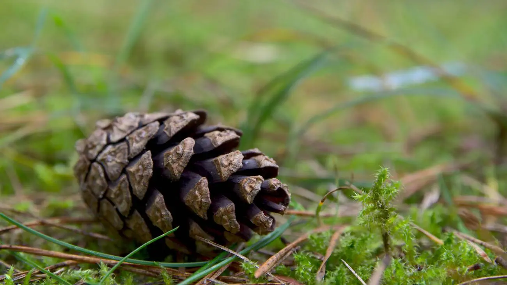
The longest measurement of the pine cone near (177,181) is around 0.046m.
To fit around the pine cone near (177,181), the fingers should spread 0.031m.
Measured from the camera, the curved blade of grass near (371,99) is 0.155m away.
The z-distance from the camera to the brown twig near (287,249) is 0.110m.
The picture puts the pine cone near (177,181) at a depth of 0.106m.
